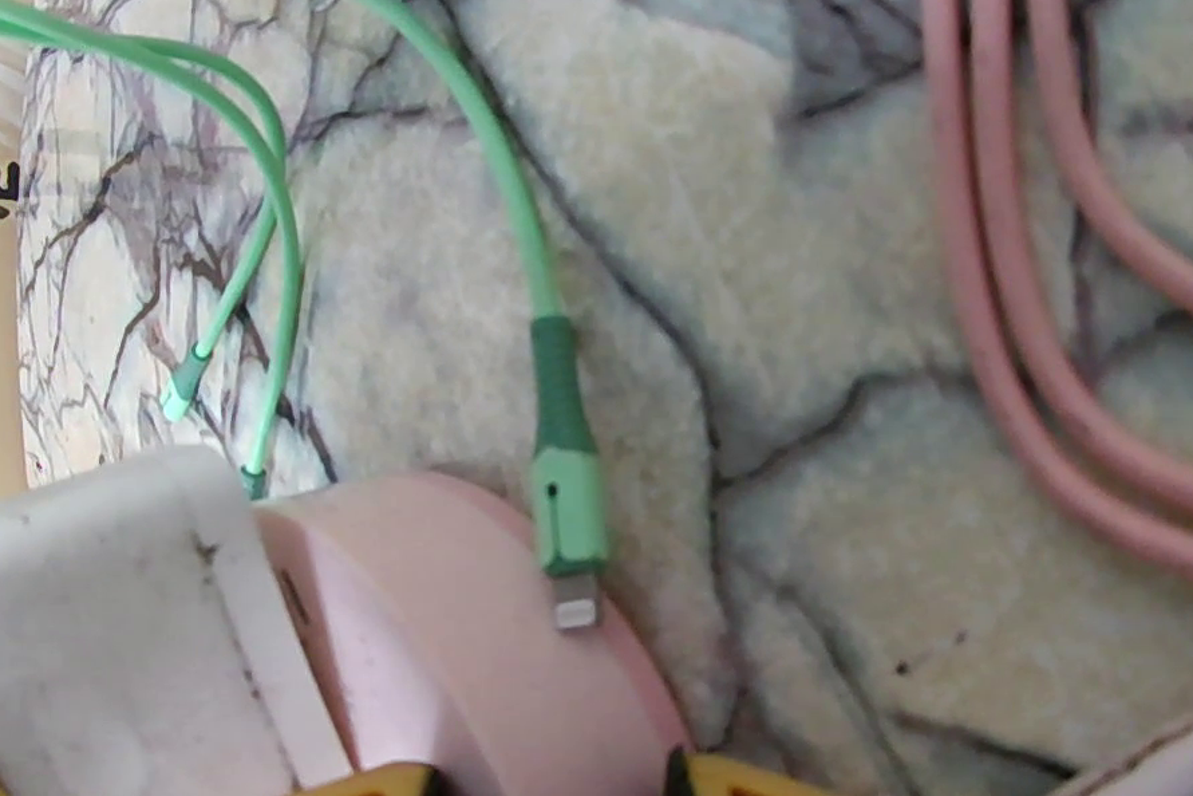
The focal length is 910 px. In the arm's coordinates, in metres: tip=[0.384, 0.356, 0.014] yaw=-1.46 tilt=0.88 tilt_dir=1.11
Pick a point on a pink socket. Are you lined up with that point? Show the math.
Pink socket: pixel (514, 630)
Spot straight below the gripper: (586, 726)
Offset right in the image ≈ -0.011 m
Offset up in the image ≈ 0.009 m
Image right, in the arm's axes = (cos(yaw), sin(yaw)) = (cos(-1.46), sin(-1.46)) = (0.111, -0.994)
Image up, in the arm's axes = (-sin(yaw), cos(yaw)) = (0.994, 0.111)
Move = offset right × image right + offset up × image up = -0.011 × (0.111, -0.994) + 0.009 × (0.994, 0.111) = (0.008, 0.012) m
Target = tip + move = (0.384, 0.356) + (0.008, 0.012) = (0.392, 0.368) m
Distance to move = √(0.008² + 0.012²) = 0.014 m
Lined up (within 0.02 m)? 0.014 < 0.02, so yes
